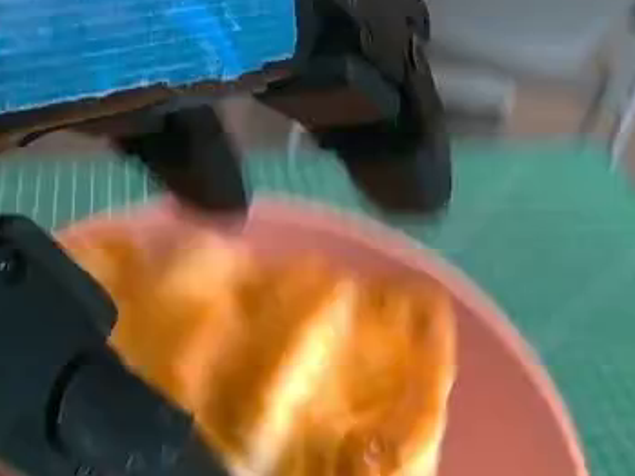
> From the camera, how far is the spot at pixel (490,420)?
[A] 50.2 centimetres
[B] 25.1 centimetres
B
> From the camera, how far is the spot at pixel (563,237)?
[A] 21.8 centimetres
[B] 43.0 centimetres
B
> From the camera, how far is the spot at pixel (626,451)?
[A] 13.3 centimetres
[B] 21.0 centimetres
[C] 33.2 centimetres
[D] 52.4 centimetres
C
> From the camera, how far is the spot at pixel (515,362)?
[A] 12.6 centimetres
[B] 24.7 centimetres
B
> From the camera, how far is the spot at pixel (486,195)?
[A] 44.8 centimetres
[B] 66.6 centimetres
A
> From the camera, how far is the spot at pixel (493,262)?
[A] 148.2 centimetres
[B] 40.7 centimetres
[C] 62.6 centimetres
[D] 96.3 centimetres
B
